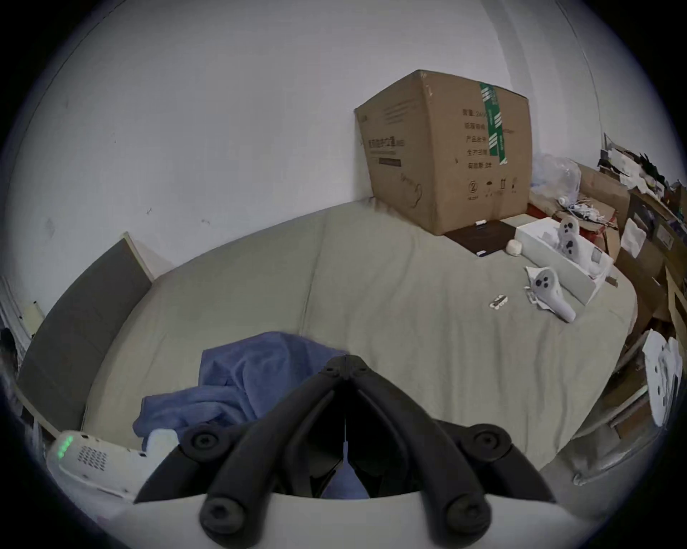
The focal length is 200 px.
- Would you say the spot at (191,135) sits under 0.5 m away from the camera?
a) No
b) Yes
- a
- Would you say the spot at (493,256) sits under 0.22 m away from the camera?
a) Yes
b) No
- b
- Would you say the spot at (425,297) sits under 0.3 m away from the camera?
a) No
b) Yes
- a
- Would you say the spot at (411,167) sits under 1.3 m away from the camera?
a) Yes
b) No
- a
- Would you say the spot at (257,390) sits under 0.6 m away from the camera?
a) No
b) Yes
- b
